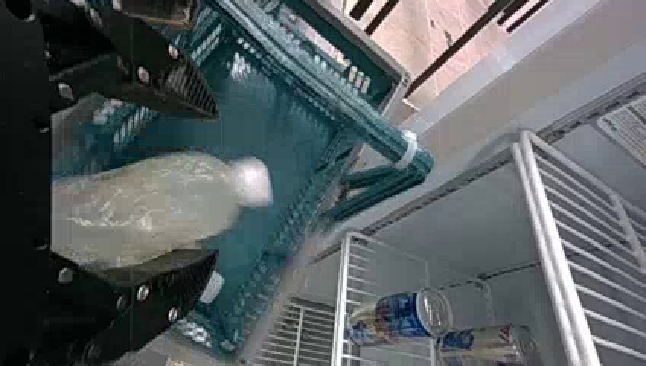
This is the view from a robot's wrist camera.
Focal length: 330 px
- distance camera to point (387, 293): 22 inches
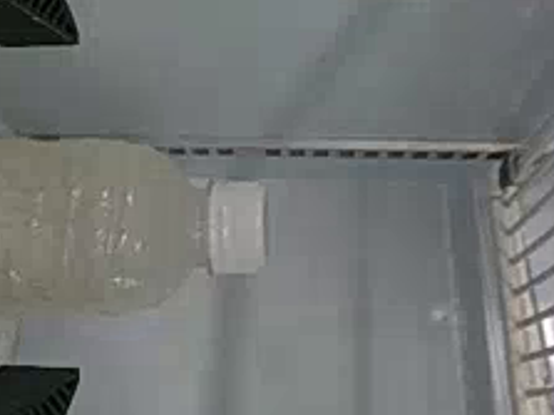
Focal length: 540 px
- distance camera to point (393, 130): 12 inches
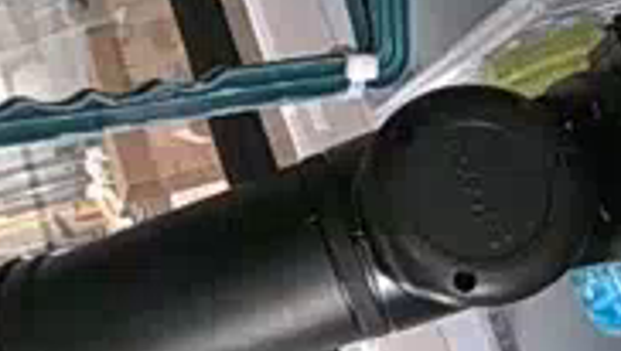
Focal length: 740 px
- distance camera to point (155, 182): 48 inches
